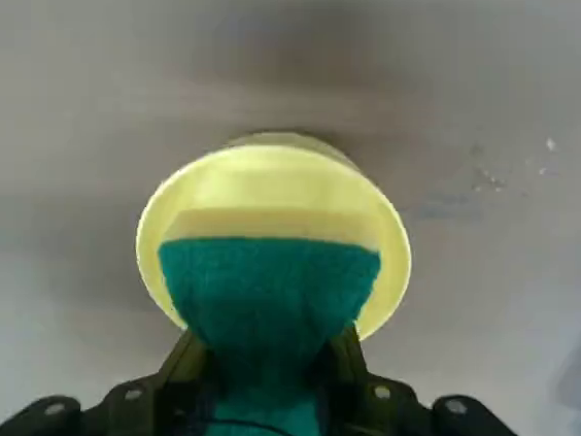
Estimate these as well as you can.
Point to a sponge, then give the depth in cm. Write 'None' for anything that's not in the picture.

(269, 294), 11.9 cm

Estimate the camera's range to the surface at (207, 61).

Maybe 16.7 cm.

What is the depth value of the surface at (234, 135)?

The depth is 18.5 cm.

